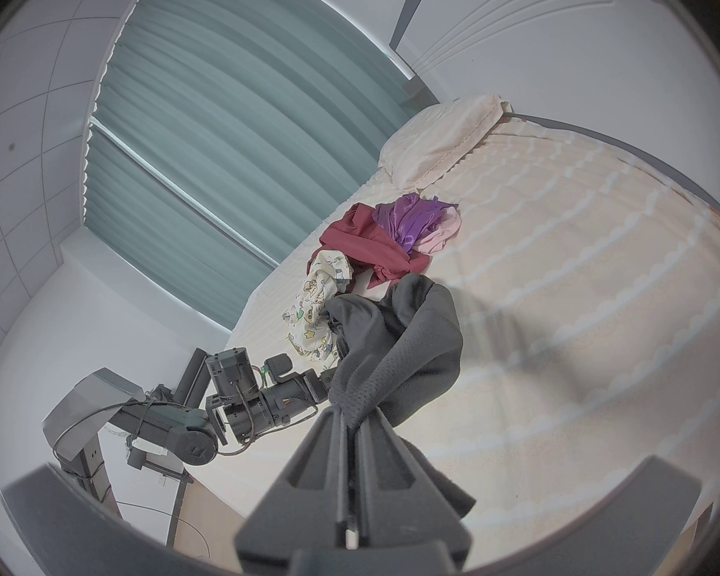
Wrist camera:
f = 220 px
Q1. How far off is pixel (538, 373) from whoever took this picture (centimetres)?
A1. 18

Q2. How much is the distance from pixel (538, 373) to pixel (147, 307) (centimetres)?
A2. 339

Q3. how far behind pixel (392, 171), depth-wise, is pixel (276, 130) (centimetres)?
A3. 53

